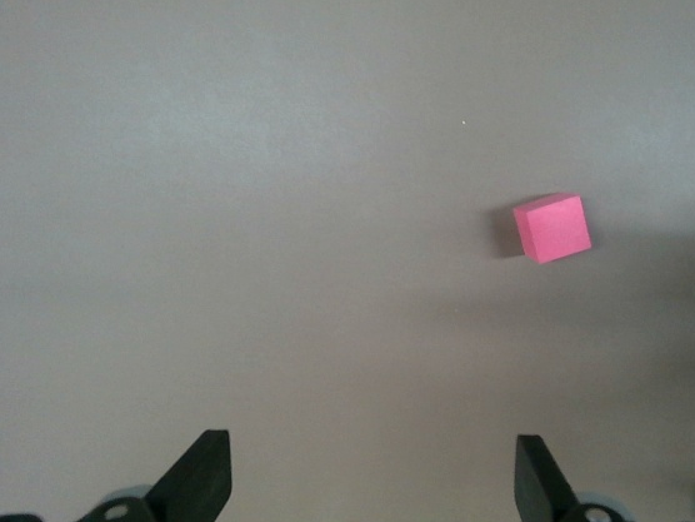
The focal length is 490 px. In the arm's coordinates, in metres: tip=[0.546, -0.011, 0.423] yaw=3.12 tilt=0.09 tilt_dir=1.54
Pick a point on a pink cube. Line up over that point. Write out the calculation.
Pink cube: at (551, 222)
Spot straight below the gripper: (395, 267)
Gap right in the image ≈ 0.168 m
Gap up in the image ≈ 0.055 m
Image right, in the arm's axes = (cos(yaw), sin(yaw)) = (cos(3.12), sin(3.12)) = (-1.000, 0.022)
Image up, in the arm's axes = (-sin(yaw), cos(yaw)) = (-0.022, -1.000)
Move = gap right × image right + gap up × image up = 0.168 × (-1.000, 0.022) + 0.055 × (-0.022, -1.000) = (-0.169, -0.051) m
New position = tip + move = (0.546, -0.011) + (-0.169, -0.051) = (0.377, -0.062) m
Length of the move = √((-0.169)² + (-0.051)²) = 0.177 m
Lined up already (within 0.02 m)? 0.177 ≥ 0.02, so no
